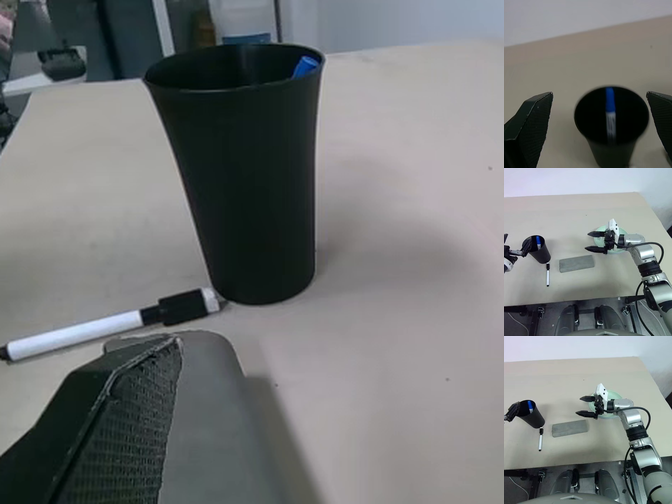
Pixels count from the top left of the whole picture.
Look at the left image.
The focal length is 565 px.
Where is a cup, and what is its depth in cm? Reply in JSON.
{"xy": [233, 165], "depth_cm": 24.9}
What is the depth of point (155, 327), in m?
0.293
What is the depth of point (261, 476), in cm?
18.7
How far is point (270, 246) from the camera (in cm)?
28.1
